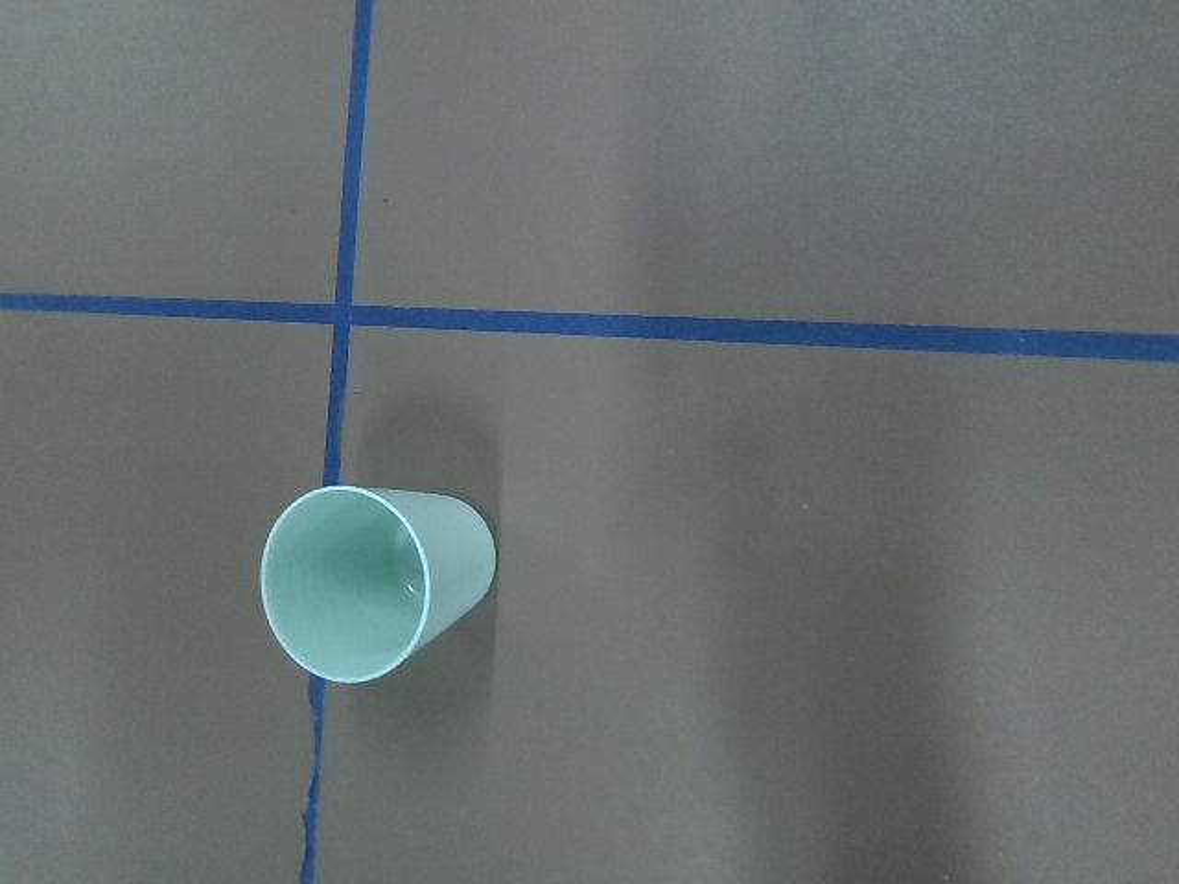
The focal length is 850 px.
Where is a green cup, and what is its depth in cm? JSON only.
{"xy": [371, 569], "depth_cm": 40.0}
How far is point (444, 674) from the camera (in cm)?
40.9
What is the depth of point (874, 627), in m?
0.347
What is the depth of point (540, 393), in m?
0.391
